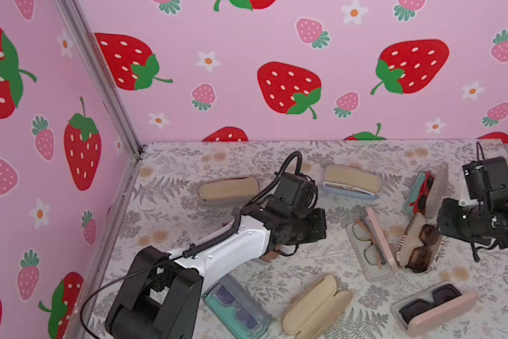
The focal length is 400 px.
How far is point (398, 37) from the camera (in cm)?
99.7
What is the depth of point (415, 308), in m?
0.90
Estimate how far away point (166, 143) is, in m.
1.24
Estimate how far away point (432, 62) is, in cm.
106.2
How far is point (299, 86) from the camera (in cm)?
112.8
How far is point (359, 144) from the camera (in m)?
1.24
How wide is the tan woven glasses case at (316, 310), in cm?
9.4
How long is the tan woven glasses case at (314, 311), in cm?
14.4
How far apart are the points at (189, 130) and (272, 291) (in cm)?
56.6
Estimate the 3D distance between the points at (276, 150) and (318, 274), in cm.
43.5
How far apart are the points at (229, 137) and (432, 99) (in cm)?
61.2
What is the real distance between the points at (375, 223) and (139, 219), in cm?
61.4
